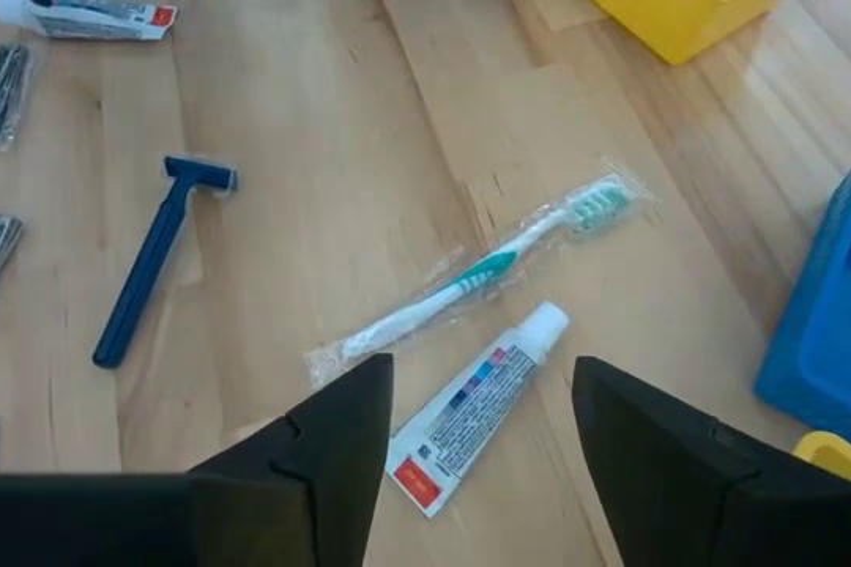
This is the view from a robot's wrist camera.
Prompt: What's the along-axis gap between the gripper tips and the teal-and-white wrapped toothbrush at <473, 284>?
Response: 135 mm

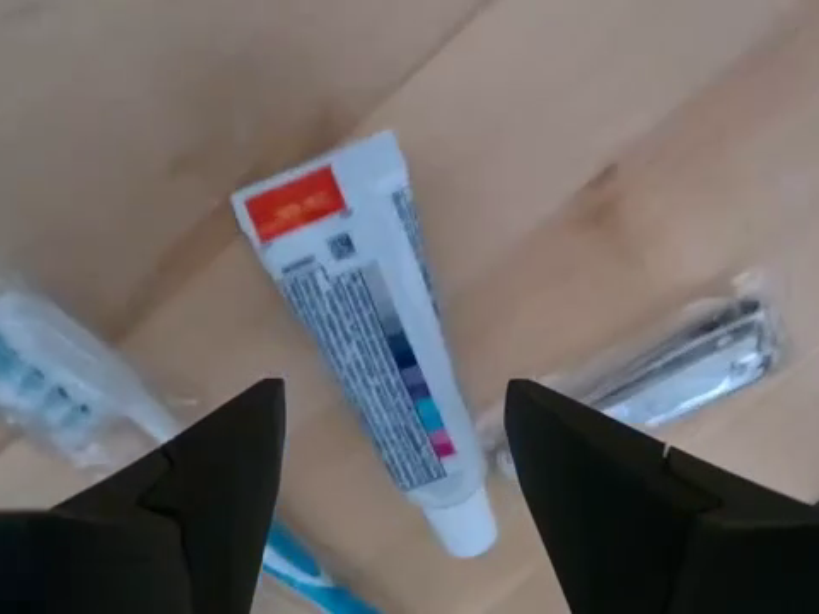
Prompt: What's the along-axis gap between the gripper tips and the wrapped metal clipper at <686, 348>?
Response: 36 mm

